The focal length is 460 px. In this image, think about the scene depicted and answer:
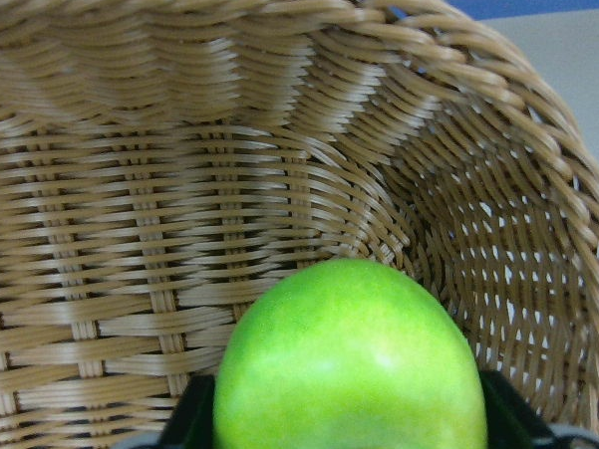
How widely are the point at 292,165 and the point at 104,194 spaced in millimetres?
72

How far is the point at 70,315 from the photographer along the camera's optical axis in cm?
17.8

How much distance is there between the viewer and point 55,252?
174 millimetres

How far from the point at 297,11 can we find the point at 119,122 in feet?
0.28

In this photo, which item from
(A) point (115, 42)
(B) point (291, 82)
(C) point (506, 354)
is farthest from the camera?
(C) point (506, 354)

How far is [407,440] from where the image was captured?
11.9 cm

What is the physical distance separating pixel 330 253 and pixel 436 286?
5.0 cm

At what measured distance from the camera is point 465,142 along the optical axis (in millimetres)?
154

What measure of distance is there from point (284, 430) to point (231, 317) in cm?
7.5

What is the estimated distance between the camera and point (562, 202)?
0.14 metres

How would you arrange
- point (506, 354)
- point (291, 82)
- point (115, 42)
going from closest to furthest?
point (115, 42)
point (291, 82)
point (506, 354)

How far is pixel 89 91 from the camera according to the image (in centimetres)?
15.3

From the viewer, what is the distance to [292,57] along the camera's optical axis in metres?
0.14

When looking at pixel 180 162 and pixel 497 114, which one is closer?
pixel 497 114

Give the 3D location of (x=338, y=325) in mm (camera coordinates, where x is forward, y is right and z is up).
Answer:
(124, 10, -27)

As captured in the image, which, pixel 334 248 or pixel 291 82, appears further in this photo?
pixel 334 248

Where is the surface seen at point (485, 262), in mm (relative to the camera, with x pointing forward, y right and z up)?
(179, 72, -15)

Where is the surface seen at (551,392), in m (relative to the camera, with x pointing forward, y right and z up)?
(0.162, 0.089, -0.059)

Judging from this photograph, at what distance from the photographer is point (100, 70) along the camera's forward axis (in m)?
0.14

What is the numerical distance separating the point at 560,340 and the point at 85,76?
17.9 centimetres

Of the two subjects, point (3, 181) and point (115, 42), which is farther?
point (3, 181)

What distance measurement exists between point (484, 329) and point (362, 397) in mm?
90

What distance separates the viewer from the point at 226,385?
0.428 feet
